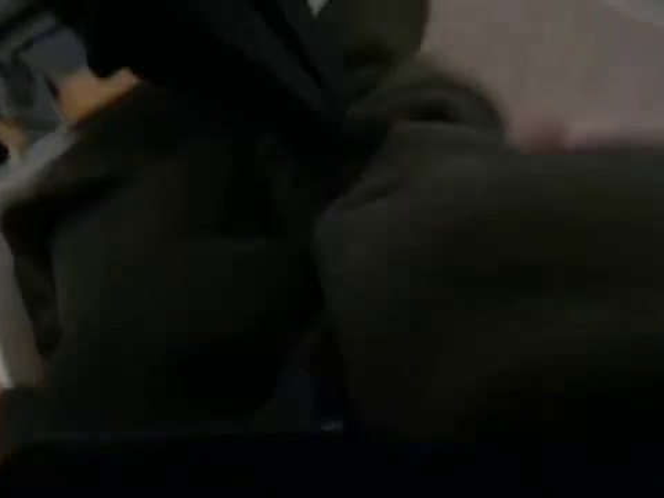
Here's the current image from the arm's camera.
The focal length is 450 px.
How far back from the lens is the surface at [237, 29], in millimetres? The camera is 120 millimetres from the surface at [237, 29].
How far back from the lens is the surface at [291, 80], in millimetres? The camera is 129 millimetres from the surface at [291, 80].
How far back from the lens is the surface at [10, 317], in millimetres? The camera is 173 millimetres from the surface at [10, 317].
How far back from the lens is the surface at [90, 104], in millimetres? The camera is 532 millimetres from the surface at [90, 104].
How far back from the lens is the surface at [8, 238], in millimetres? The camera is 185 millimetres from the surface at [8, 238].
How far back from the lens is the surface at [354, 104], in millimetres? The camera is 143 millimetres from the surface at [354, 104].
